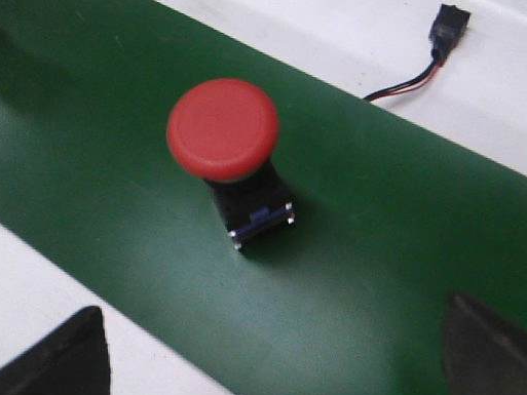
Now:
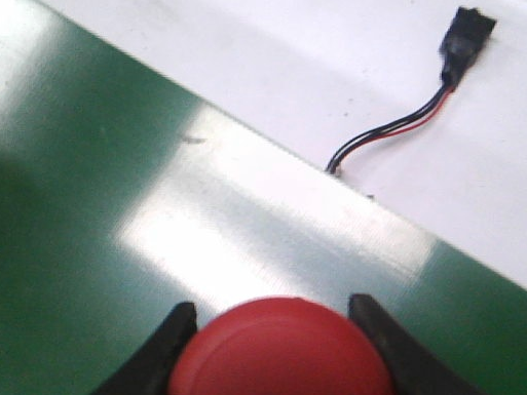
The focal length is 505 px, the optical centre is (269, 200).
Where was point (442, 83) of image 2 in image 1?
[432, 59]
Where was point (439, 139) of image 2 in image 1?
[432, 99]
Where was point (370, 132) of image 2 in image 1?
[381, 91]
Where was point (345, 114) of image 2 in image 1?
[359, 84]
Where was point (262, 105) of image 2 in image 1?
hidden
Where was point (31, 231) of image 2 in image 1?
[141, 140]
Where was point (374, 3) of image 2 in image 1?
[377, 5]
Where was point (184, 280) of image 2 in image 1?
hidden
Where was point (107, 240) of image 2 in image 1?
hidden
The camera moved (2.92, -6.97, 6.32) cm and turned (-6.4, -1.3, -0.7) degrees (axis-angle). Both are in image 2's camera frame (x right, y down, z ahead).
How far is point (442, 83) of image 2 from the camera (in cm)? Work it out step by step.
In image 1: (432, 59)
Lens distortion: small
With the camera's turn undone = (432, 59) rotated by (6.4, 1.3, 0.7) degrees = (454, -3)
Shift in y = -3 − 83 = -86 px
Pixels from centre = -3 − 200 = -203 px
Depth = (focal length × move down − pixels from centre × move ahead) ÷ shift = (505 × (-6.97) − (-203) × 6.32) ÷ (-86) = (-3519.85 − (-1282.96)) ÷ (-86) = -2236.89 ÷ (-86) = 26.0 cm
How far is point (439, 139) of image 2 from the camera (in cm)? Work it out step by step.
In image 1: (432, 99)
Lens distortion: small
With the camera's turn undone = (432, 99) rotated by (6.4, 1.3, 0.7) degrees = (451, 40)
Shift in y = 40 − 139 = -99 px
Pixels from centre = 40 − 200 = -160 px
Depth = (focal length × move down − pixels from centre × move ahead) ÷ shift = (505 × (-6.97) − (-160) × 6.32) ÷ (-99) = (-3519.85 − (-1011.2)) ÷ (-99) = -2508.65 ÷ (-99) = 25.3 cm
